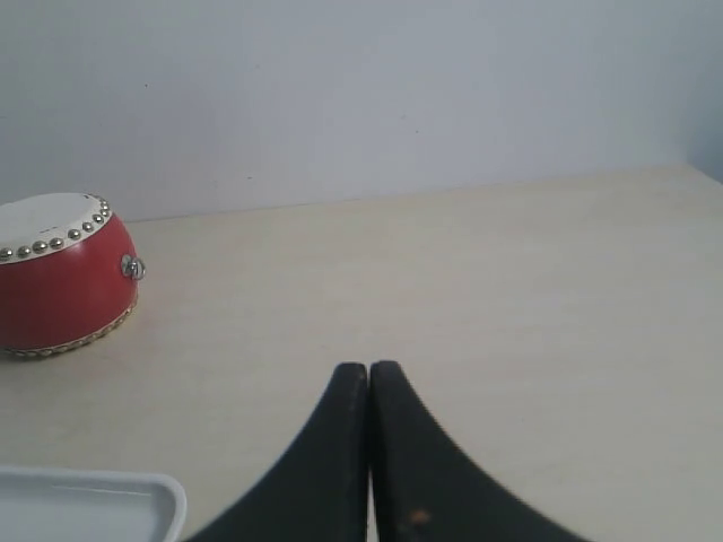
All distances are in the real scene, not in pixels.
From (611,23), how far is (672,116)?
141 mm

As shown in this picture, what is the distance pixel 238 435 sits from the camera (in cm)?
36.2

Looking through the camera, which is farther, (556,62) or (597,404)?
(556,62)

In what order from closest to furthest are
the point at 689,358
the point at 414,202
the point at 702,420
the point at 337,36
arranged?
1. the point at 702,420
2. the point at 689,358
3. the point at 337,36
4. the point at 414,202

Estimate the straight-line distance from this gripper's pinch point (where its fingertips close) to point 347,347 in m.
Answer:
0.31

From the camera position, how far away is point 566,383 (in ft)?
1.24

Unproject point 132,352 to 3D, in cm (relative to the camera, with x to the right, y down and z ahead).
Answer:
(-18.1, 8.2, 45.0)

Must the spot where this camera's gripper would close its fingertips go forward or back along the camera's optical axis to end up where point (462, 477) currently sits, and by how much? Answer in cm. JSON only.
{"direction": "back", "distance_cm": 4.6}

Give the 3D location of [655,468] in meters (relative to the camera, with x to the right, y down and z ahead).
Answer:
(0.167, 0.123, 0.317)

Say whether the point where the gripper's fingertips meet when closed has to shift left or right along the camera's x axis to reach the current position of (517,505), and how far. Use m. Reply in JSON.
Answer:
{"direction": "right", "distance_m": 0.018}

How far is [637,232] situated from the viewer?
0.55m

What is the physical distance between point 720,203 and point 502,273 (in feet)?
0.88

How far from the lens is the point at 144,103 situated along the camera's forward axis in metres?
0.59

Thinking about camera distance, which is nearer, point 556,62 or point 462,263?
point 462,263

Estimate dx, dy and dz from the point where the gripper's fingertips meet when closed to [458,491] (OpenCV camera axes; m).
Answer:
(0.011, -0.003, -0.050)

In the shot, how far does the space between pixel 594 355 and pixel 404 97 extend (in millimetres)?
337

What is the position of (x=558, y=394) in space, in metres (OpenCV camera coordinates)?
(0.132, 0.095, 0.371)

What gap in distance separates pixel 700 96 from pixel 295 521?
0.71 m

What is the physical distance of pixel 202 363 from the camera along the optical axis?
0.43m

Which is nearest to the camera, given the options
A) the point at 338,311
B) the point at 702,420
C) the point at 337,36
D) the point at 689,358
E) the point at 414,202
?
the point at 702,420

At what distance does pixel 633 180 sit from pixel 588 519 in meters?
0.46

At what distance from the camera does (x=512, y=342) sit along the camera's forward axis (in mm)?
419

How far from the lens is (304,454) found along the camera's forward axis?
8.1cm

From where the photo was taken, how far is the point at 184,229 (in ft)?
2.10

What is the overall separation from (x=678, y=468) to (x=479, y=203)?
0.36 m

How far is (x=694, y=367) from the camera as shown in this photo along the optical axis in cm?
38.2

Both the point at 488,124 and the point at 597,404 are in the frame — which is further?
the point at 488,124
